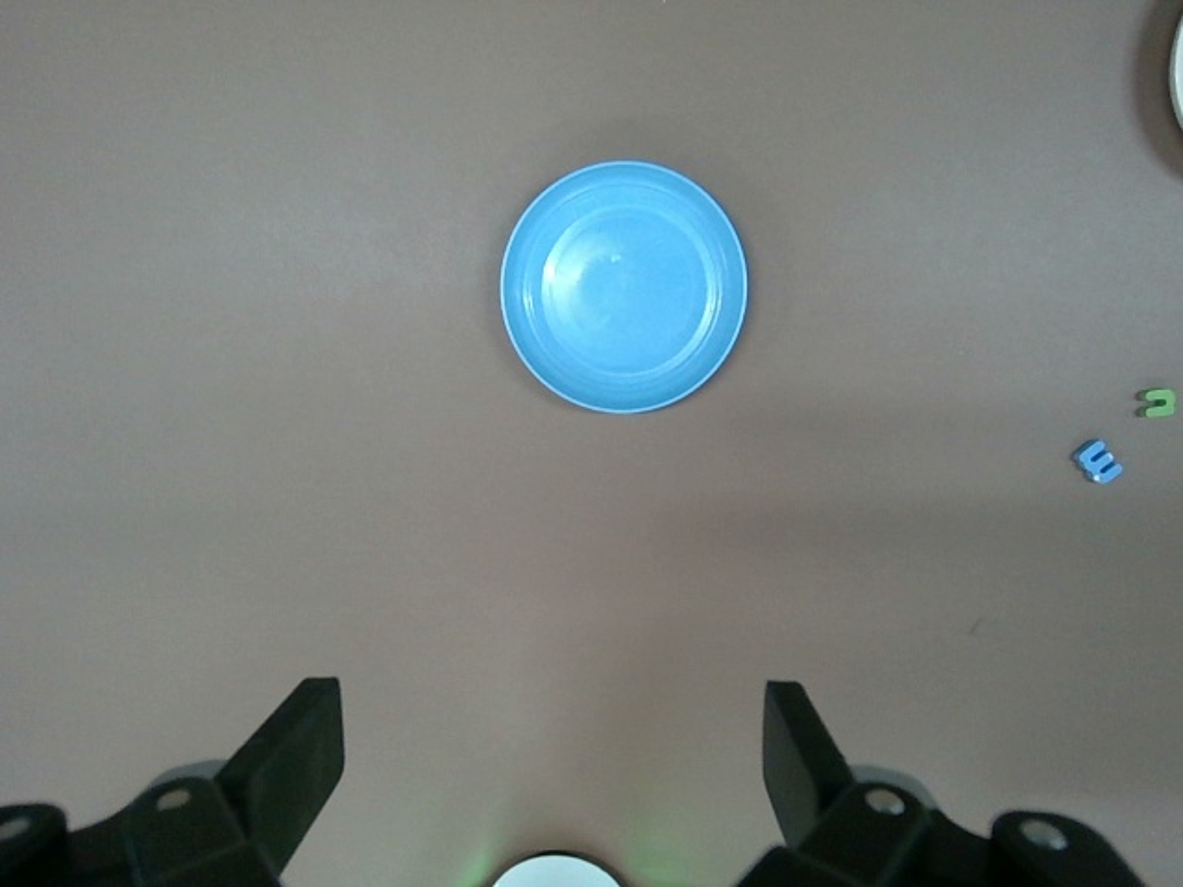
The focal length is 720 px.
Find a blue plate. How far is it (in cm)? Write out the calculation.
Pixel: (621, 272)
Edge pixels: (623, 161), (623, 413)
Size in pixels = 413 - 161 = 252 px
Actual size ≈ 20.0 cm
Depth = focal length * actual size / size in pixels = 720 * 20.0 / 252 = 57.1 cm
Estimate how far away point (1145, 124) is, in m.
0.572
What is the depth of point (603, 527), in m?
0.640
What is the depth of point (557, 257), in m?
0.593
